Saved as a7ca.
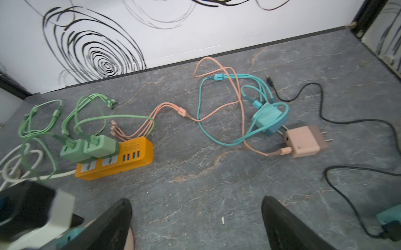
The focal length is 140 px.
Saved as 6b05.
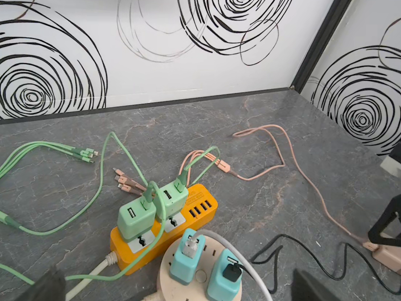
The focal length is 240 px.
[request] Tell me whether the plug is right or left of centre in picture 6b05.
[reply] Left.
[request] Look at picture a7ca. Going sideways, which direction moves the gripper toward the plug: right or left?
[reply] Right.
